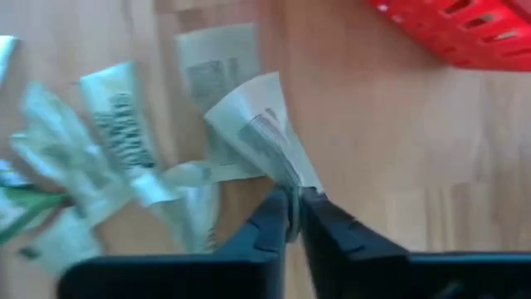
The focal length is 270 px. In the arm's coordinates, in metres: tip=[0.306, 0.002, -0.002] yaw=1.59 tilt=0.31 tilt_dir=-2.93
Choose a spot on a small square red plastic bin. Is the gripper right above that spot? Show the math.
Small square red plastic bin: pixel (474, 31)
Going straight down, the gripper lands at: (295, 192)
Error right in the picture ~ 0.049 m
Error up in the picture ~ 0.055 m
Picture right, in the arm's axes = (cos(yaw), sin(yaw)) = (cos(1.59), sin(1.59)) = (-0.019, 1.000)
Picture up, in the arm's axes = (-sin(yaw), cos(yaw)) = (-1.000, -0.019)
Move = error right * picture right + error up * picture up = 0.049 * (-0.019, 1.000) + 0.055 * (-1.000, -0.019) = (-0.056, 0.048) m
Target = tip + move = (0.306, 0.002) + (-0.056, 0.048) = (0.250, 0.050) m
Distance to move = sqrt((-0.056)**2 + 0.048**2) = 0.074 m
Lined up (within 0.02 m)? 0.074 >= 0.02, so no
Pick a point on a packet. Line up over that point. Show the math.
Packet: pixel (56, 146)
Going straight down, the gripper lands at: (295, 192)
Error right in the picture ~ -0.103 m
Error up in the picture ~ 0.020 m
Picture right, in the arm's axes = (cos(yaw), sin(yaw)) = (cos(1.59), sin(1.59)) = (-0.019, 1.000)
Picture up, in the arm's axes = (-sin(yaw), cos(yaw)) = (-1.000, -0.019)
Move = error right * picture right + error up * picture up = -0.103 * (-0.019, 1.000) + 0.020 * (-1.000, -0.019) = (-0.018, -0.103) m
Target = tip + move = (0.306, 0.002) + (-0.018, -0.103) = (0.288, -0.101) m
Distance to move = sqrt((-0.018)**2 + (-0.103)**2) = 0.105 m
Lined up before the move (within 0.02 m)? 0.105 >= 0.02, so no
